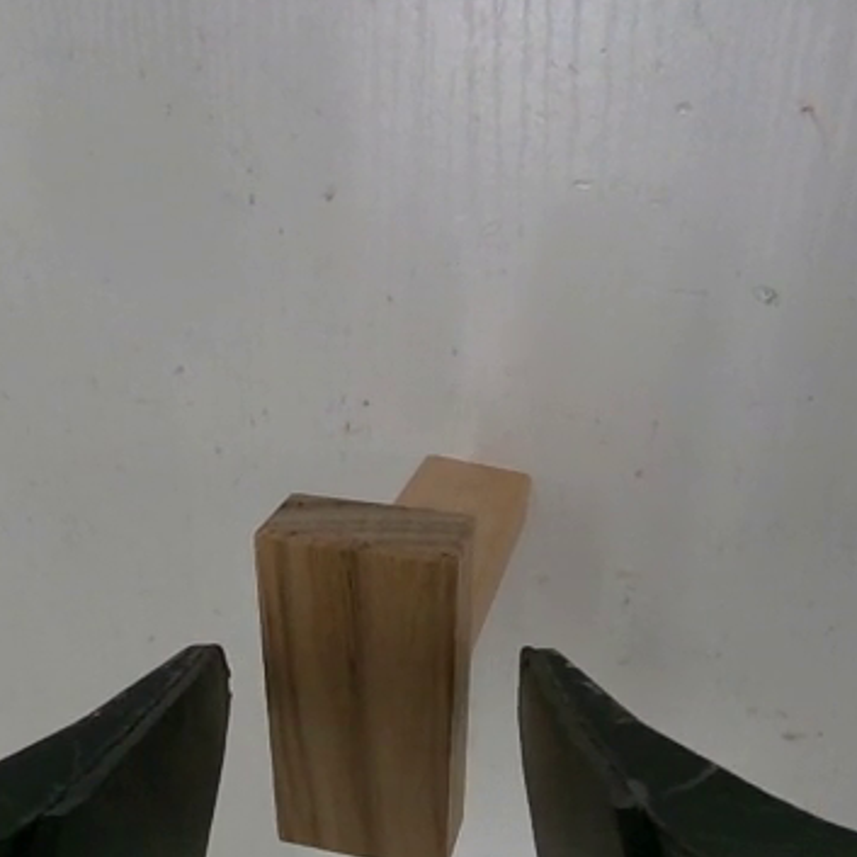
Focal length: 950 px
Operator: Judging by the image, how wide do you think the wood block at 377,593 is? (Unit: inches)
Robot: The wood block at 377,593: about 1.2 in.
